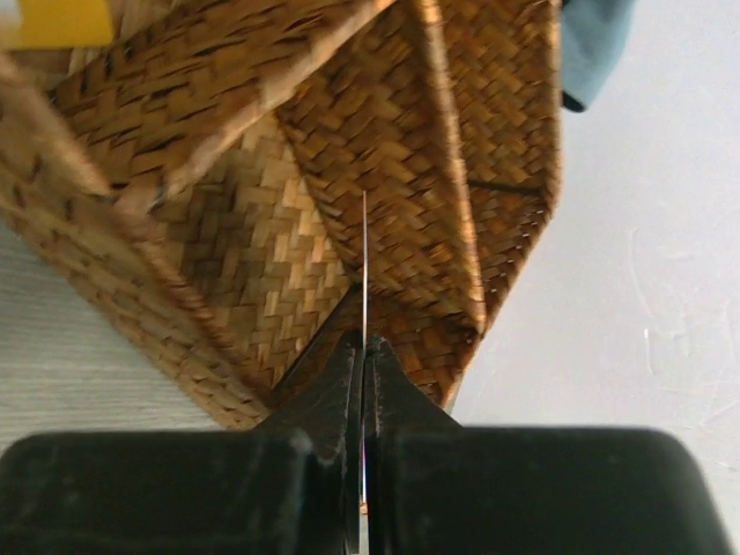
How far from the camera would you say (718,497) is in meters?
0.356

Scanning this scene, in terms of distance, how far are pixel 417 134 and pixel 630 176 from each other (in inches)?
13.57

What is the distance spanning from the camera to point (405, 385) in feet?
0.328

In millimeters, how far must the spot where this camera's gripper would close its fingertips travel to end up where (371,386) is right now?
50

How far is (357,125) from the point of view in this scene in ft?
0.566

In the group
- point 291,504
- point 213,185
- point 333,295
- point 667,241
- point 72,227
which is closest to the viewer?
point 291,504

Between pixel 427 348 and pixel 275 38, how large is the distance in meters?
0.150

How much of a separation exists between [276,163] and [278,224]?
2.5 cm

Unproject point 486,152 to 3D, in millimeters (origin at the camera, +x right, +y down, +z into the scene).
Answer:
(63, -68, 270)

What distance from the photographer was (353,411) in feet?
0.284

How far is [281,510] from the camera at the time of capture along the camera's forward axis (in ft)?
0.105

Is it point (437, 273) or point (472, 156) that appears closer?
point (437, 273)

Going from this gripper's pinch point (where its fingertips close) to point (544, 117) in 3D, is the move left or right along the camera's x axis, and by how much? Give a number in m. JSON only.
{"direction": "right", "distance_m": 0.083}

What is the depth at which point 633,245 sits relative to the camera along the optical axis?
419 mm

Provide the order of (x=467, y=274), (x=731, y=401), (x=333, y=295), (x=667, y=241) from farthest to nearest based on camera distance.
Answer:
(x=667, y=241)
(x=731, y=401)
(x=333, y=295)
(x=467, y=274)

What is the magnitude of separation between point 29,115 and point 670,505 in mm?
90

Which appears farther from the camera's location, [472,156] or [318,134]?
[472,156]

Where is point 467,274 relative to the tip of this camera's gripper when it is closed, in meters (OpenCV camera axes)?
(0.041, -0.021, 0.051)

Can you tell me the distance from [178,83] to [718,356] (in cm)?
41.8

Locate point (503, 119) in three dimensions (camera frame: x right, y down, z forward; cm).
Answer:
(6.7, -7.9, 24.9)

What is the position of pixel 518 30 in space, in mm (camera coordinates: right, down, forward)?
(63, -104, 211)

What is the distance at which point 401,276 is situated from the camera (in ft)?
0.754

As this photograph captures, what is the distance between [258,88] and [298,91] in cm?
8.6

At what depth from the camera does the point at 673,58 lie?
433 millimetres

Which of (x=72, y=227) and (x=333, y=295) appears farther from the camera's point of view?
(x=333, y=295)

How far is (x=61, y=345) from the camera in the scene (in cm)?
15.2

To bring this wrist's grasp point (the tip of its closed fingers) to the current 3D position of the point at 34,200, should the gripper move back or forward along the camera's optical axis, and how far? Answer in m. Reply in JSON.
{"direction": "back", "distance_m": 0.049}
